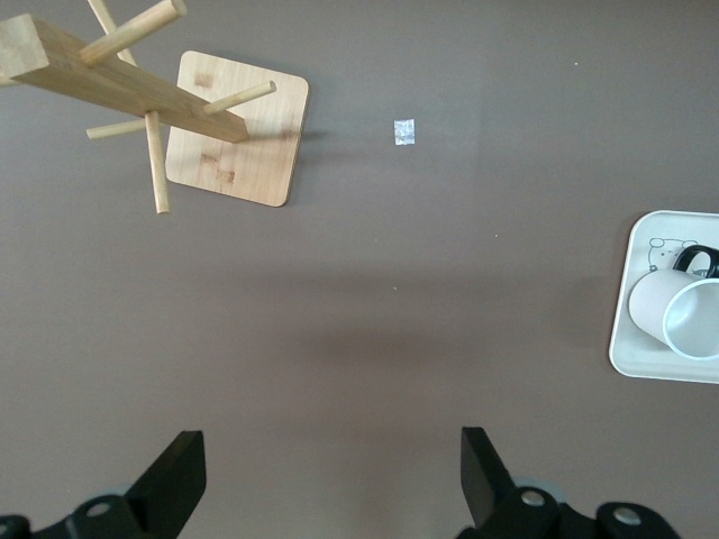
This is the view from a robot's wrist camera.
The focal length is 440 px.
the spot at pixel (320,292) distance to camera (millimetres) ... 579
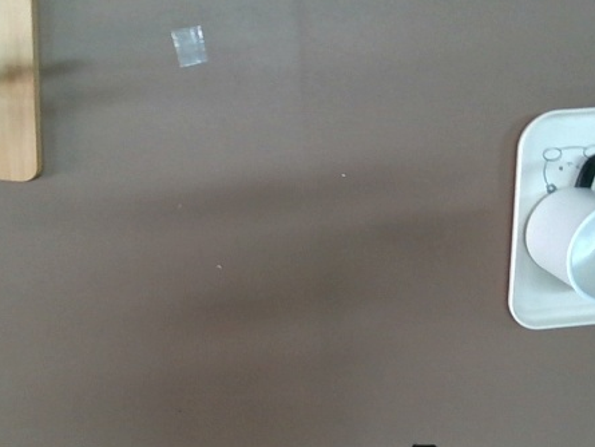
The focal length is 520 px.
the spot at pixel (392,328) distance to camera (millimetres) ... 524
